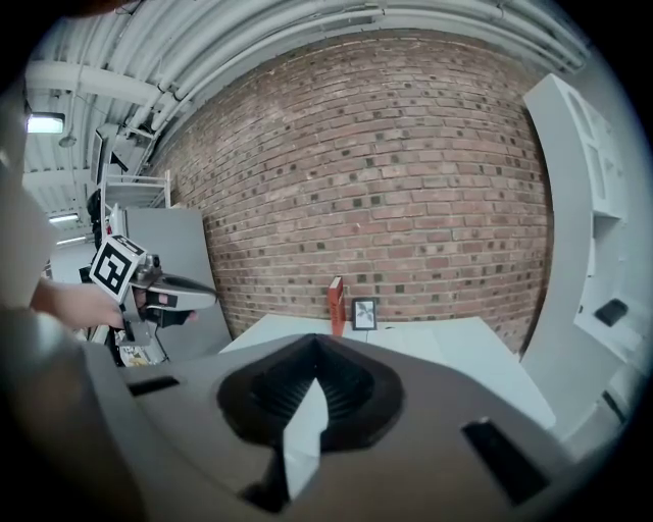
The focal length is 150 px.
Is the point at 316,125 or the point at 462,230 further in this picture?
the point at 316,125

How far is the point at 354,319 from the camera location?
699 millimetres

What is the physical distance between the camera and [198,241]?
854 mm

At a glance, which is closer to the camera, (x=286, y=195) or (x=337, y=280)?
(x=337, y=280)

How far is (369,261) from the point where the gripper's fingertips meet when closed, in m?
0.630

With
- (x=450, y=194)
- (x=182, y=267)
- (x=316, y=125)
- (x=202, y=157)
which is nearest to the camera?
(x=450, y=194)

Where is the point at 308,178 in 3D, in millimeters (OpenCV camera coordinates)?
(-61, -392, 688)

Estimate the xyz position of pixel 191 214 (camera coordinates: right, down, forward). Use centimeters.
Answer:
(-83.4, -29.6, 79.7)

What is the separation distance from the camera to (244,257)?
2.965 ft

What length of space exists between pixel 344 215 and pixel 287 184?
1.096 feet

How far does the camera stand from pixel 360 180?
24.60 inches

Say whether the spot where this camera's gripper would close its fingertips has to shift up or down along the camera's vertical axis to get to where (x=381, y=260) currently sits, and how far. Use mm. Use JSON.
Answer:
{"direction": "up", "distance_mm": 54}

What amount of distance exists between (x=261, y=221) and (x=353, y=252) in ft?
1.716

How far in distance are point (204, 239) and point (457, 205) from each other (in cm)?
143.5

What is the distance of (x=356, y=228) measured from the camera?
0.678 meters

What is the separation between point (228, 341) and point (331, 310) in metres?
0.965

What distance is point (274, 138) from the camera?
0.683 metres

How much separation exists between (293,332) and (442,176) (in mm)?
1002

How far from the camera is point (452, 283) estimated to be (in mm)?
591

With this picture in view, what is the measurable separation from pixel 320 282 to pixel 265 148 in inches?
31.29

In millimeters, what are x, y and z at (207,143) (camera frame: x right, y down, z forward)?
(-837, -866, 816)

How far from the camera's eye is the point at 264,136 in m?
0.695

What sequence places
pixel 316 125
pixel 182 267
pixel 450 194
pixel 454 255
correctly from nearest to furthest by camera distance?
1. pixel 450 194
2. pixel 454 255
3. pixel 316 125
4. pixel 182 267

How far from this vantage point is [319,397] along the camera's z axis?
375 mm

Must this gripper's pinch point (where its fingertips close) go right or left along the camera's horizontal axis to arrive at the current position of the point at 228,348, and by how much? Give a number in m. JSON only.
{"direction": "left", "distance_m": 0.439}

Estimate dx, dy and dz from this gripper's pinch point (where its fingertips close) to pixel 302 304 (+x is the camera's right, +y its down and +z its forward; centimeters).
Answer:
(-9.9, 19.4, 74.2)

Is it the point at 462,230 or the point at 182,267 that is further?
the point at 182,267
